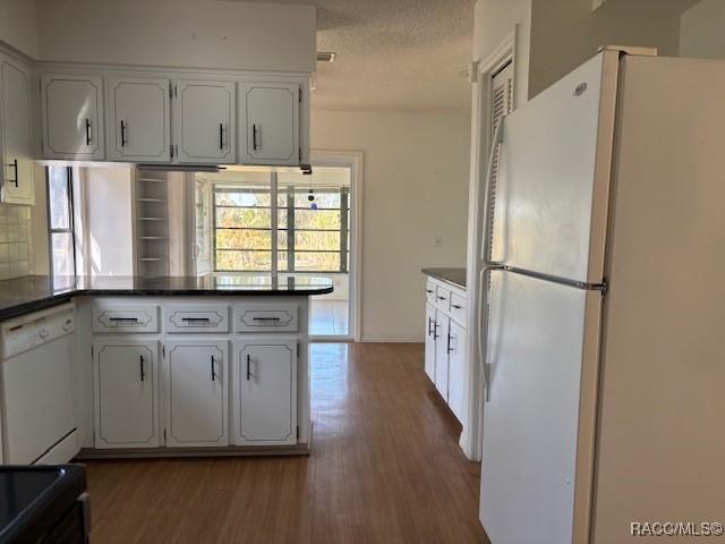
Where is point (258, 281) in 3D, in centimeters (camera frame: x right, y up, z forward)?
(-63, -6, 286)

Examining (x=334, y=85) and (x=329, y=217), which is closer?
(x=334, y=85)

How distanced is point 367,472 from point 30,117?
9.21 feet

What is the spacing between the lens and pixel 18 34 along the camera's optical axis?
8.41ft

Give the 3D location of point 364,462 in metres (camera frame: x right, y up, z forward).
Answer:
(0.01, -1.06, 2.62)

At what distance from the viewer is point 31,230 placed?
312 centimetres

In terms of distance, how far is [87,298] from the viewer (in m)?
2.53

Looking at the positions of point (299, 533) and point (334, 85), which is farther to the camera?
point (334, 85)

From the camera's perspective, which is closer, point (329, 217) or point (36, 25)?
point (36, 25)

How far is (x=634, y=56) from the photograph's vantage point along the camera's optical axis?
3.62 feet

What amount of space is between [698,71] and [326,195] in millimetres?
4535

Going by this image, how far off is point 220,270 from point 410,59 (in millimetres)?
3184

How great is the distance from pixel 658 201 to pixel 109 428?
9.02 feet

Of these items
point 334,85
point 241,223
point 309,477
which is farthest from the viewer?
point 241,223

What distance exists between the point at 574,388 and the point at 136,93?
111 inches

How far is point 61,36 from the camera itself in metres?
2.74

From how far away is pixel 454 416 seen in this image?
128 inches

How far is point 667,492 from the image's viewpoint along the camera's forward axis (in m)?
1.21

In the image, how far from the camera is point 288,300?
8.46ft

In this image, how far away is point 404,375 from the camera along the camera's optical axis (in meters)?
4.20

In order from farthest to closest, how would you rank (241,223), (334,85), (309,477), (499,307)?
(241,223), (334,85), (309,477), (499,307)

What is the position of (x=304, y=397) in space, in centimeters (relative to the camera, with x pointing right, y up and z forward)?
(-33, -70, 264)

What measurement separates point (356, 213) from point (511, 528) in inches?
158
